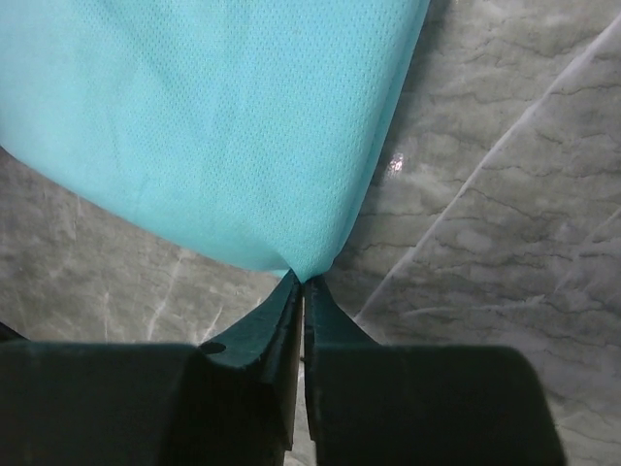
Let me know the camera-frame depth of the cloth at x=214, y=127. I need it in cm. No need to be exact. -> roughly 13 centimeters
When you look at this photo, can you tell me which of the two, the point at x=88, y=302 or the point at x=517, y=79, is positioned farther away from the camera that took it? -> the point at x=88, y=302
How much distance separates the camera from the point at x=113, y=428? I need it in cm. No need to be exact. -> roughly 3 centimeters
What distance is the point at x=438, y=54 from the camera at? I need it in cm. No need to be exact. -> roughly 10 centimeters
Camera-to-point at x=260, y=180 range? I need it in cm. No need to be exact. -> roughly 13 centimeters
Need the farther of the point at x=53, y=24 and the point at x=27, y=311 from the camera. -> the point at x=27, y=311
